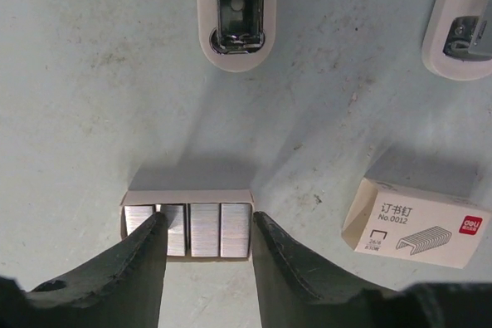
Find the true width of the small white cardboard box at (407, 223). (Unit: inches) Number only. 1.2
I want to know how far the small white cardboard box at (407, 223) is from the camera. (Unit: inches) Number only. 5.9
